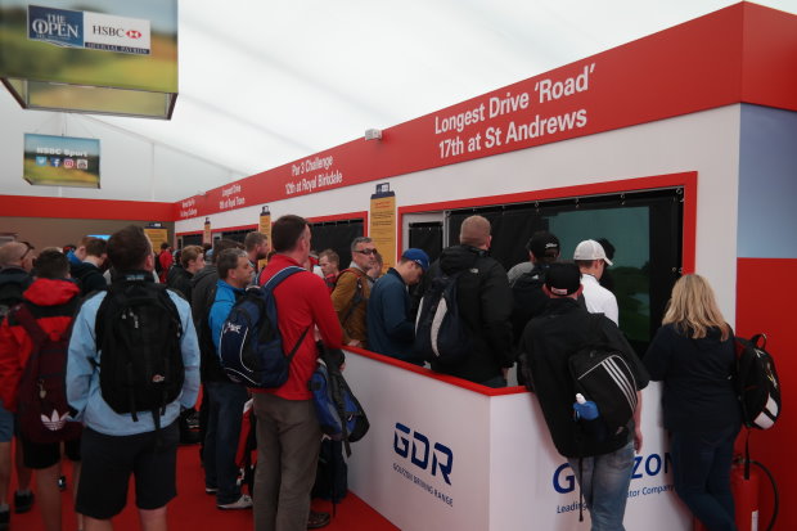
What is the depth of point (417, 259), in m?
4.53
